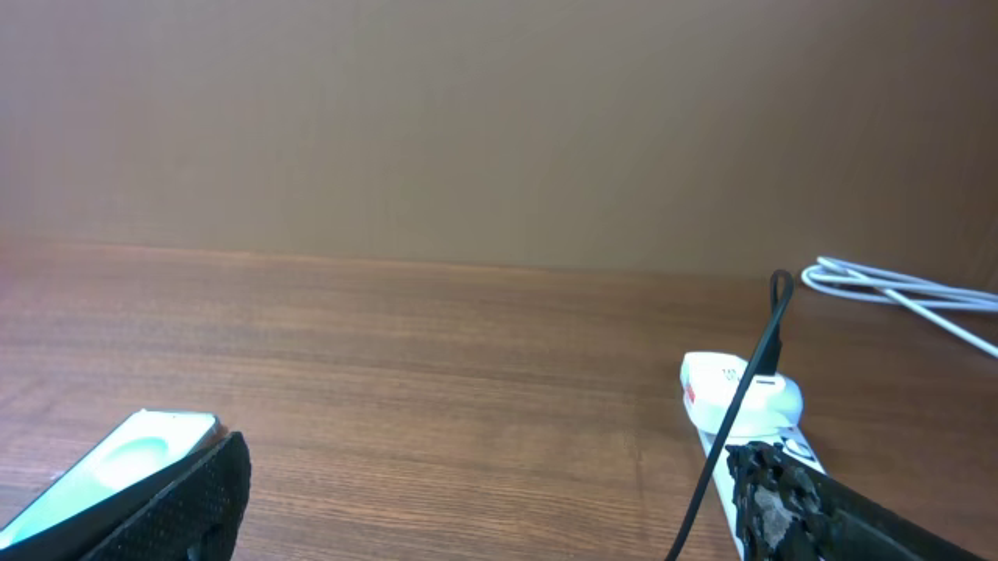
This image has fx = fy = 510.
How far is the phone beyond where the jaws currently end, along the gripper axis?
Answer: Roughly 199 mm ahead of the tips.
To center the gripper on the phone, go left or right?
Answer: Left, as far as I can tell.
